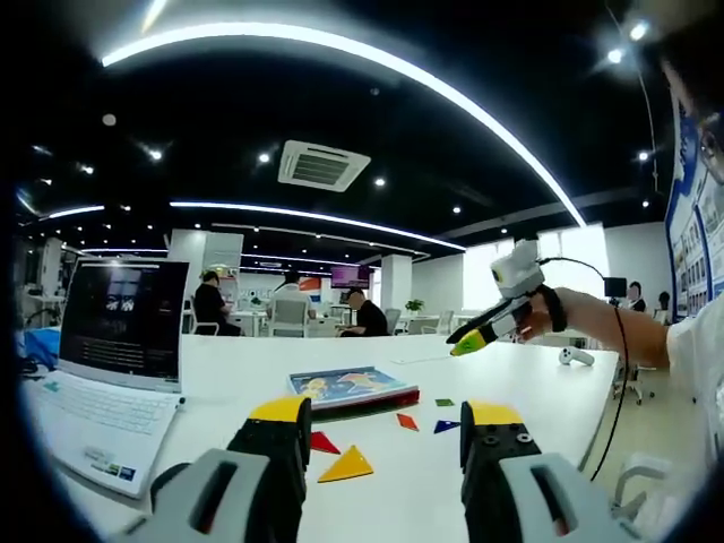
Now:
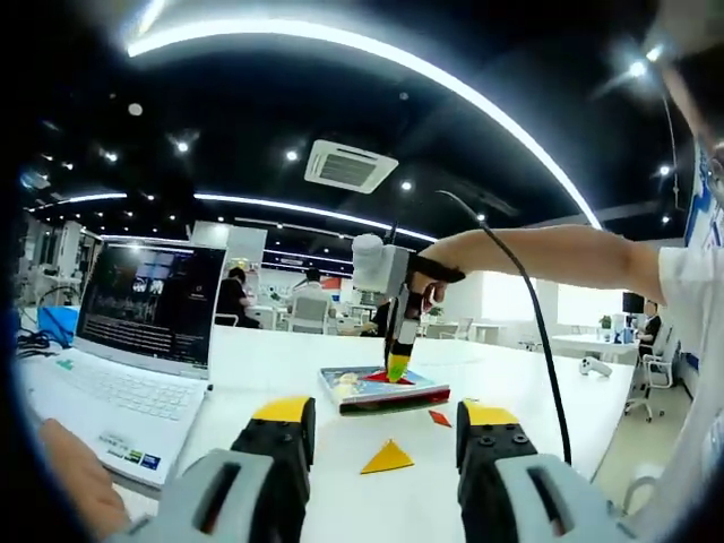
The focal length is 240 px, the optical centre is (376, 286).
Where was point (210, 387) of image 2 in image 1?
[182, 400]
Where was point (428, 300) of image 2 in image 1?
moved
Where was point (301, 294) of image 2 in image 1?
[279, 297]
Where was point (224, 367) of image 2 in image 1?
[196, 379]
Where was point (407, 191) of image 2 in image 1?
[381, 187]
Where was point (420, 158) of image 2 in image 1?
[392, 154]
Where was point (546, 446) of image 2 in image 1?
hidden
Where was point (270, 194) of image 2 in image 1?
[245, 197]
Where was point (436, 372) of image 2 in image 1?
[409, 371]
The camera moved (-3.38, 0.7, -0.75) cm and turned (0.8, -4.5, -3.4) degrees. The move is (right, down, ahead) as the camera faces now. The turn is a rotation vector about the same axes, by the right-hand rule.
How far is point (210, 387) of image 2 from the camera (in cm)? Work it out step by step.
In image 1: (182, 400)
Lens distortion: too large to triangulate
Estimated depth ~ 25.9 cm
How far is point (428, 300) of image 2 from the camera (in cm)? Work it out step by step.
In image 1: it moved, so can't triangulate
Estimated depth ~ 31.4 cm
